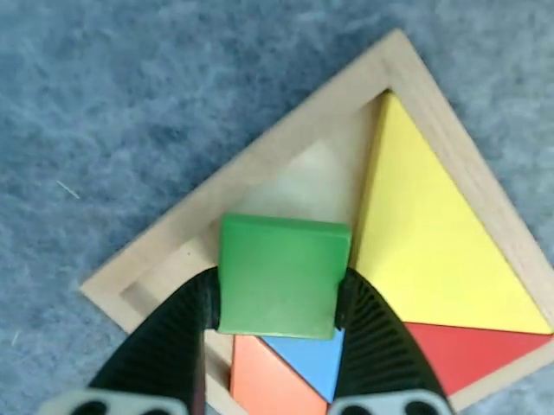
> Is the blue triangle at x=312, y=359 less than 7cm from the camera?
no
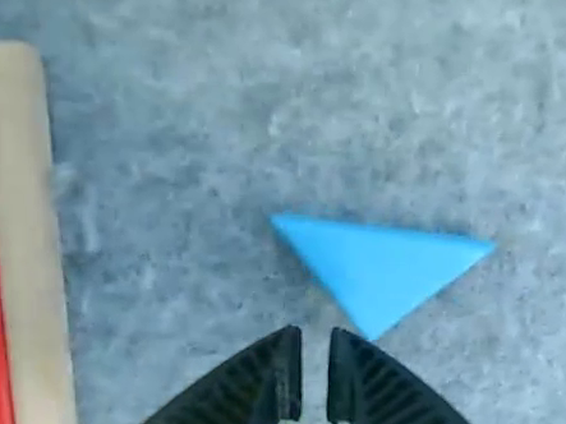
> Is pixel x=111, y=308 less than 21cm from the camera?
yes
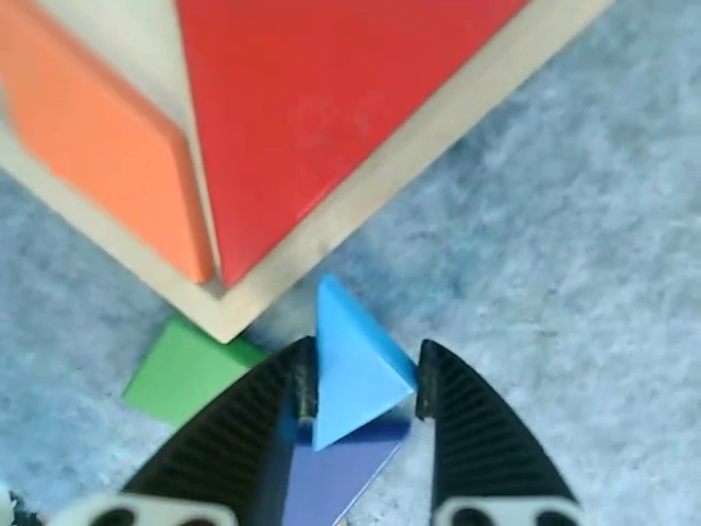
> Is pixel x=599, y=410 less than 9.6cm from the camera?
no
